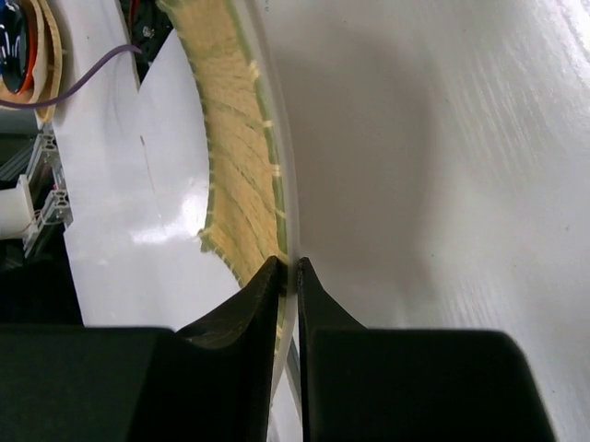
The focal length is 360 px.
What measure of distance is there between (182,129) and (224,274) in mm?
158

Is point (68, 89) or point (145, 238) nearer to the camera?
point (145, 238)

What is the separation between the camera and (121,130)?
1.605 feet

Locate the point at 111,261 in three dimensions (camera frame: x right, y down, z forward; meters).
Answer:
(-0.307, 0.070, 0.575)

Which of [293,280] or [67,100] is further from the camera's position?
[67,100]

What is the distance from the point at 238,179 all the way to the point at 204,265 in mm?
174

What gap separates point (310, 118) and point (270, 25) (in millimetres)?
83

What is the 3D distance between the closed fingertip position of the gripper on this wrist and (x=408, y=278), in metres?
0.10

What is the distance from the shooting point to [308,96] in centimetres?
25.8

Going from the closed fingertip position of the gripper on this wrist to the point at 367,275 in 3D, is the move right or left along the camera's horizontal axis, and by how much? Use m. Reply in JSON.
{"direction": "right", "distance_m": 0.049}

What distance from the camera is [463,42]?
183 millimetres

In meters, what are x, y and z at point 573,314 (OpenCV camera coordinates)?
(0.125, 0.044, 0.165)

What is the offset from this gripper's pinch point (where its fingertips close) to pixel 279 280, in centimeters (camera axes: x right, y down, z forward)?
(-0.2, 0.1, -3.4)

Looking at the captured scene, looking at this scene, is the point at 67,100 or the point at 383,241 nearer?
the point at 383,241

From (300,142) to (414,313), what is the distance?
0.14m

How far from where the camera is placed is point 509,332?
0.18 metres

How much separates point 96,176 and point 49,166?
281 mm

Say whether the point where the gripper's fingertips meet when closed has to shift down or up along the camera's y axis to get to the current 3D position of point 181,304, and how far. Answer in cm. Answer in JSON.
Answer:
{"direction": "down", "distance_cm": 8.1}

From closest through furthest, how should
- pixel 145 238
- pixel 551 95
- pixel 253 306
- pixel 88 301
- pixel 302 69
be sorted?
pixel 253 306 → pixel 551 95 → pixel 302 69 → pixel 145 238 → pixel 88 301

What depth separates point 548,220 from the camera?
0.549ft

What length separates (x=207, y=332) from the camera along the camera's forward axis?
7.3 centimetres

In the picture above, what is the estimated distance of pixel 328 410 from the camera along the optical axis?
0.03m

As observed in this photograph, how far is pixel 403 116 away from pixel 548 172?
8.1 cm

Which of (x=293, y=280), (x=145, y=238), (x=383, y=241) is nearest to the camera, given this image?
(x=293, y=280)

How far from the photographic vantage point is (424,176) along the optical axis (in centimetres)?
20.6

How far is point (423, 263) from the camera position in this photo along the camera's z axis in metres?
0.21

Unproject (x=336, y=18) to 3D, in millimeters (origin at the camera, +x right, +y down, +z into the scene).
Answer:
(21, -130, 234)
